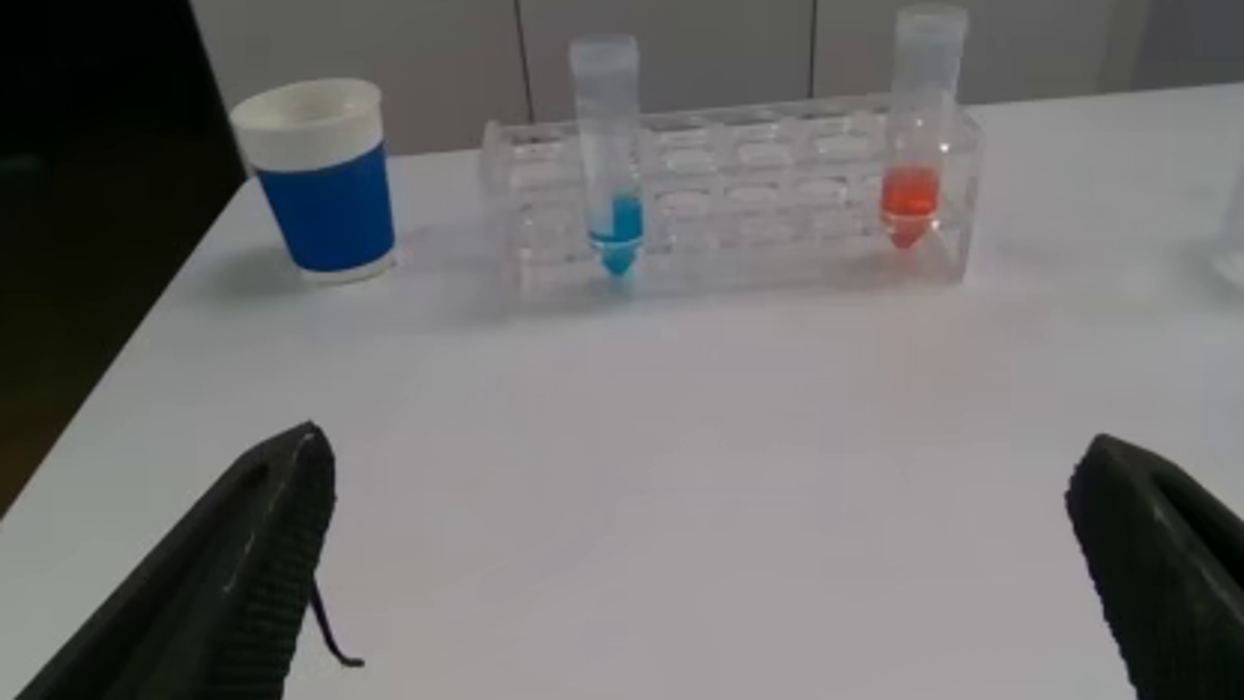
- Not the pixel distance, the real one: how far is the blue-banded paper cup located at [306, 124] from the blue test tube located at [605, 55]?
- 15.5 cm.
- the blue-banded paper cup how wide
- 6.2 cm.
- Next: overall length of the blue-banded paper cup.
- 10.7 cm.
